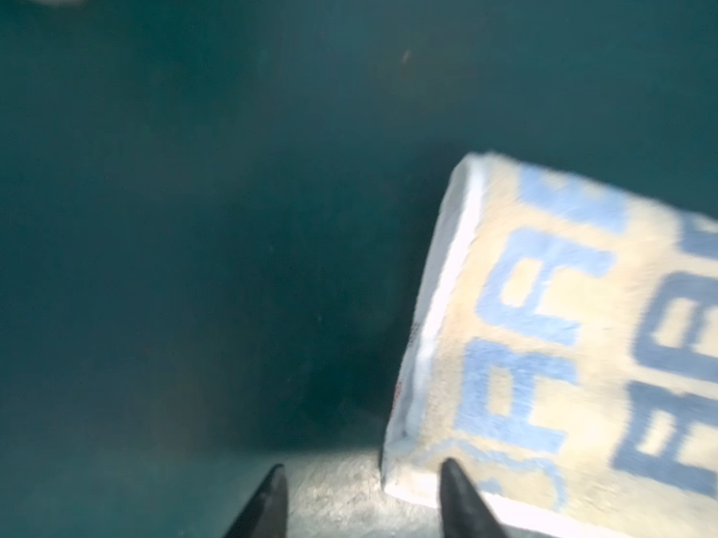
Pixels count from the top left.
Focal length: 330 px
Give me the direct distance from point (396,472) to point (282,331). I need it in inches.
Approx. 2.7 inches.

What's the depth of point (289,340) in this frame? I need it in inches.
Approx. 5.3 inches.

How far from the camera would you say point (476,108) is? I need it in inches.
Approx. 5.7 inches.

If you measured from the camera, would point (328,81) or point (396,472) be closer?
Point (396,472).

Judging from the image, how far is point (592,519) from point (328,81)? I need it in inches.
Approx. 7.7 inches.

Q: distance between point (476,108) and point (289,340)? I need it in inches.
Approx. 4.8 inches.

